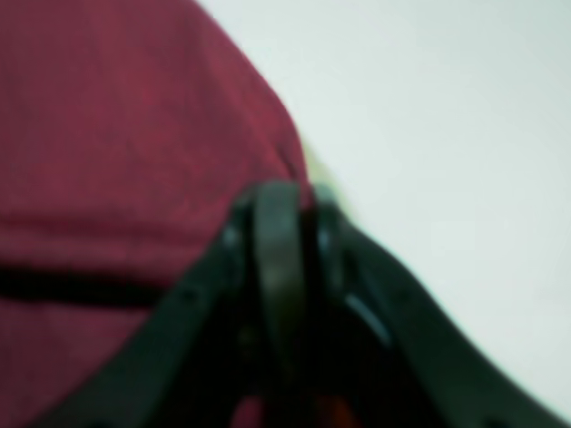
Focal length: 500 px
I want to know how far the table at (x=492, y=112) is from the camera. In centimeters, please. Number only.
19.0
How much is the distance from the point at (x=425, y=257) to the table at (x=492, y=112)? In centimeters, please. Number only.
6.5
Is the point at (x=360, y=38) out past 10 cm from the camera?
yep
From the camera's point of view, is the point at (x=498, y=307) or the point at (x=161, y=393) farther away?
point at (x=498, y=307)
